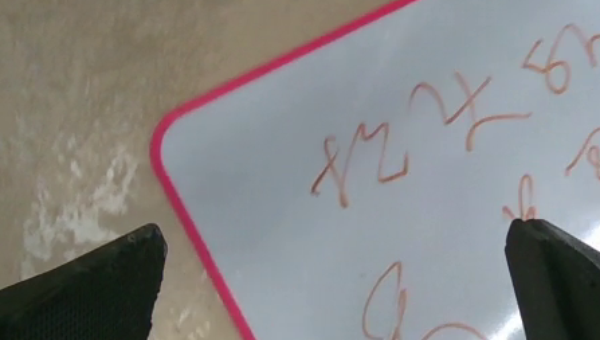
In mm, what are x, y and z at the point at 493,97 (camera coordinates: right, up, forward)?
(111, 41, 317)

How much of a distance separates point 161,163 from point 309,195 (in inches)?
3.06

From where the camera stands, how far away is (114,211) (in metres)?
0.31

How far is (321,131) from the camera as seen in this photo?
313 millimetres

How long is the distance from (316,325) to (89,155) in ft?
0.48

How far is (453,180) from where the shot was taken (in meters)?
0.31

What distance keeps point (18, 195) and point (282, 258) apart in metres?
0.14

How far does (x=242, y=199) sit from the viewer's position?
31.0 centimetres

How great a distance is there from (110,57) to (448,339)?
0.23 meters

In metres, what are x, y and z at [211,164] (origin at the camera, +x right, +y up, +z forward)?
(-0.045, 0.003, 0.311)

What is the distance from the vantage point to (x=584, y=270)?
104 millimetres

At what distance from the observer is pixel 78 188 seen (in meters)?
0.31

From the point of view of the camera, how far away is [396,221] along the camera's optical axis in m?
0.31

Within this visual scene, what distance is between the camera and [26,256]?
307 mm

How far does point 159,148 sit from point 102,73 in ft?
0.17

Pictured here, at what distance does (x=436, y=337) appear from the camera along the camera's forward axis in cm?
30.5

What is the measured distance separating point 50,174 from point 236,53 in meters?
0.11

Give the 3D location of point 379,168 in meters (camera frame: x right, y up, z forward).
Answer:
(0.044, 0.001, 0.312)
